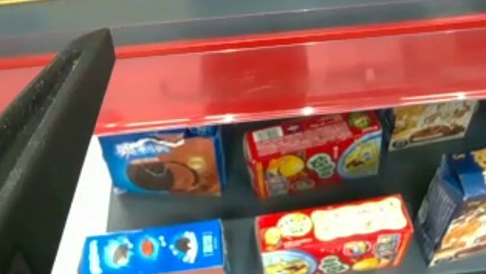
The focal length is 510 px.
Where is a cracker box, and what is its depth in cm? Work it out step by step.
Position in the image: (336, 239)
Edge pixels: (260, 251), (410, 228)
Apparent size = √((410 - 260)² + (251 - 228)²) = 152 px
Physical size ≈ 14.1 cm
Depth = focal length · physical size / apparent size = 510 · 14.1 / 152 = 47.3 cm
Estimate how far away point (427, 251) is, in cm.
51.0
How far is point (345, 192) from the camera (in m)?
0.56
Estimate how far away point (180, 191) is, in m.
0.57
